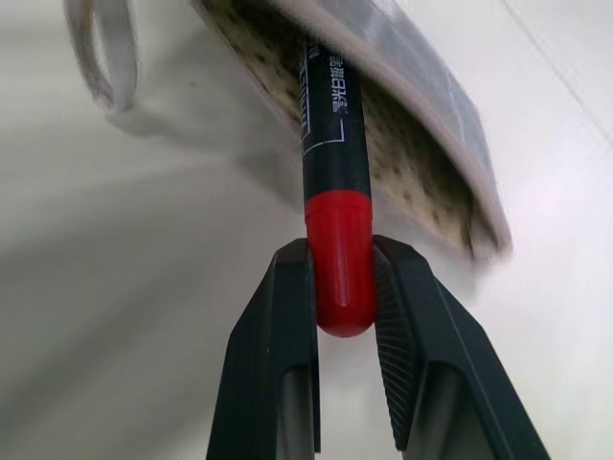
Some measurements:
Measured across, the red marker comes to 1.8 centimetres.
